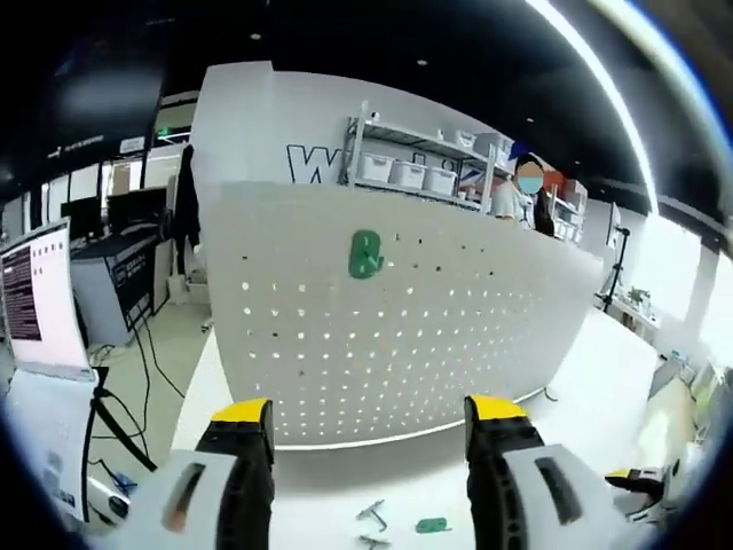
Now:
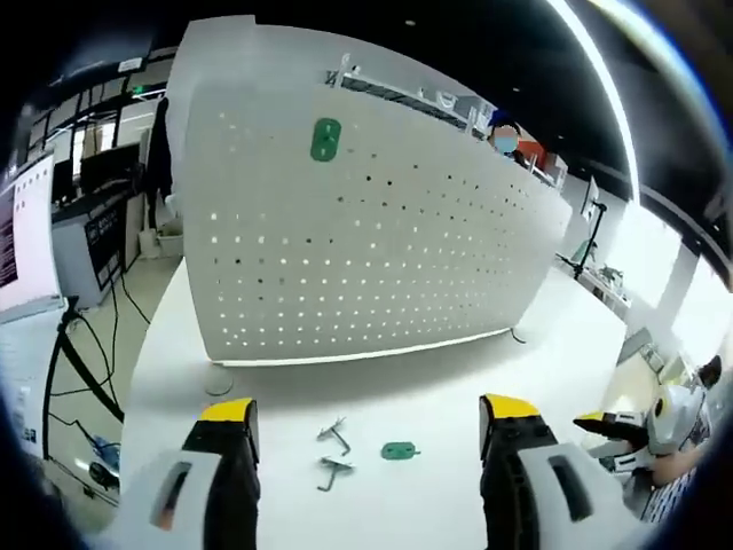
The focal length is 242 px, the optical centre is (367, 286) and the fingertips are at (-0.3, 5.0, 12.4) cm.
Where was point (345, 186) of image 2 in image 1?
[381, 289]
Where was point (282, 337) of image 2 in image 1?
[323, 420]
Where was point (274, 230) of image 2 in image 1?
[314, 327]
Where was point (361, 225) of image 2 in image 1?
[397, 317]
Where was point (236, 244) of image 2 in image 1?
[274, 338]
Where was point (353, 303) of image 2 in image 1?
[394, 386]
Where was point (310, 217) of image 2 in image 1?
[350, 320]
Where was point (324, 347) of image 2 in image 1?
[365, 428]
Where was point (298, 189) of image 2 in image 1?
[336, 299]
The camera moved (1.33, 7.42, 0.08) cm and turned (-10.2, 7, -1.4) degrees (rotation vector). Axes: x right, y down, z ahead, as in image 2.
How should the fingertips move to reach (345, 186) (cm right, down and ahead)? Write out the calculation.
In image 1: (381, 289)
Lens distortion: too large to triangulate
Depth by eye: about 23.4 cm
Right of the camera: about -2.3 cm
Down from the camera: about -10.4 cm
From the fingertips = (right, down, depth) - fingertips = (-2.3, -10.4, 23.4) - (-0.3, 5.0, 12.4) = (-2.0, -15.4, 11.0) cm
Would the fingertips close on that exact spot? no
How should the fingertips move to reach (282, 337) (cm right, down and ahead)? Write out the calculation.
In image 1: (323, 420)
Lens distortion: too large to triangulate
Depth by eye: about 31.8 cm
Right of the camera: about -11.8 cm
Down from the camera: about 7.1 cm
From the fingertips = (right, down, depth) - fingertips = (-11.8, 7.1, 31.8) - (-0.3, 5.0, 12.4) = (-11.5, 2.1, 19.4) cm
Would the fingertips close on that exact spot? no
